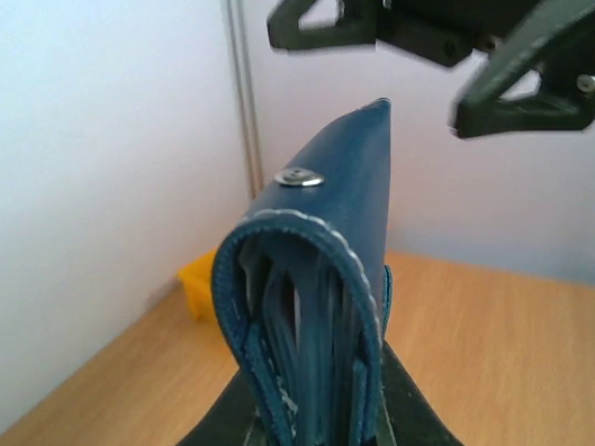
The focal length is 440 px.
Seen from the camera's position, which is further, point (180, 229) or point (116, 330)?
point (180, 229)

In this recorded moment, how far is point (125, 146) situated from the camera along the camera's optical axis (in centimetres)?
66.3

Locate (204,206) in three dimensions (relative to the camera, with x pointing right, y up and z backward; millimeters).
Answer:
(-178, 33, -851)

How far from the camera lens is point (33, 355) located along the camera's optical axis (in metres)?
0.590

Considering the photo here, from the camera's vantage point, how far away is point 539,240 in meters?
0.766

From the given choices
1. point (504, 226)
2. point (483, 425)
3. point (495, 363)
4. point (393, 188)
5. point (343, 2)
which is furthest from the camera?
point (393, 188)

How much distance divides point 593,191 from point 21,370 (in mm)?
873

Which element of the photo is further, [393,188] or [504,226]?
[393,188]

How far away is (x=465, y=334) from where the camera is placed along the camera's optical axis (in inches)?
25.15

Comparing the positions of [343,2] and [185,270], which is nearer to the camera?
[343,2]

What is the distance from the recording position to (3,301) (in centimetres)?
54.4

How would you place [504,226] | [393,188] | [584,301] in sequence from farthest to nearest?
[393,188] → [504,226] → [584,301]

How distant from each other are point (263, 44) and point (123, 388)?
62.7 centimetres

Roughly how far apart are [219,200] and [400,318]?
16.78 inches

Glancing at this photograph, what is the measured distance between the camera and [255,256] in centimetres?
6.4

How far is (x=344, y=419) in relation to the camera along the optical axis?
0.060 m

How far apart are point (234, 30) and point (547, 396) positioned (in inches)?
30.32

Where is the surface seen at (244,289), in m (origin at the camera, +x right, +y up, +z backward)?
(-0.008, -0.010, -0.065)

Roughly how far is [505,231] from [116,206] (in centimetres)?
66.2

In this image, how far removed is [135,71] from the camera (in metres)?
0.652

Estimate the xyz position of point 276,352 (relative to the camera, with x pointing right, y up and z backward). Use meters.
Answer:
(-0.003, -0.019, -0.065)

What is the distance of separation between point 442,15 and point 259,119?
0.730m

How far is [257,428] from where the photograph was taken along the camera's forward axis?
2.31 inches
